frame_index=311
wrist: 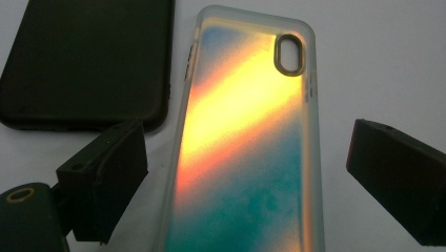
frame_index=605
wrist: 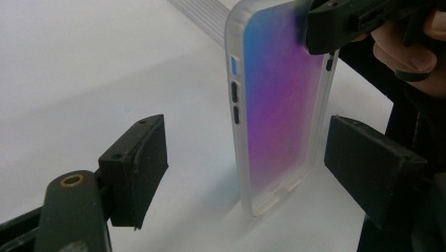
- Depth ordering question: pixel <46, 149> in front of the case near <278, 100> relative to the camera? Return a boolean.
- False
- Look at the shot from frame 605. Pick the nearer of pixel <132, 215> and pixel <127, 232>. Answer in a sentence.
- Pixel <132, 215> and pixel <127, 232> differ in depth, and the closer of them is pixel <132, 215>.
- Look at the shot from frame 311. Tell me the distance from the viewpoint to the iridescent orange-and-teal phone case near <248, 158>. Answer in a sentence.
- The iridescent orange-and-teal phone case near <248, 158> appears at a camera distance of 120 mm.
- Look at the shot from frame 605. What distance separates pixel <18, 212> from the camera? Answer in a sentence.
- The distance from the camera to pixel <18, 212> comes out to 139 mm.
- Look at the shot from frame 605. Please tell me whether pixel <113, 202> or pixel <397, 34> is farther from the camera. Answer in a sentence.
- Out of pixel <113, 202> and pixel <397, 34>, the one further from the camera is pixel <397, 34>.
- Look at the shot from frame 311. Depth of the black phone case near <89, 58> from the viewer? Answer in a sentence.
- Measured from the camera, the black phone case near <89, 58> is 117 mm away.
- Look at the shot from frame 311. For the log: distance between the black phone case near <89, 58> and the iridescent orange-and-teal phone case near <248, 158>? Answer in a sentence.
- The black phone case near <89, 58> and the iridescent orange-and-teal phone case near <248, 158> are 97 mm apart.
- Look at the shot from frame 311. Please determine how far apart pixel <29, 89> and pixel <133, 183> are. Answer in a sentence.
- Between pixel <29, 89> and pixel <133, 183>, the distance is 77 mm.
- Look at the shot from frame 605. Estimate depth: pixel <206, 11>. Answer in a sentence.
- Looking through the camera, pixel <206, 11> is about 346 mm away.
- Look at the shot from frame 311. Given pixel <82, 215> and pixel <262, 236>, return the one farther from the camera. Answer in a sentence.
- Of pixel <82, 215> and pixel <262, 236>, the one with the larger depth is pixel <262, 236>.
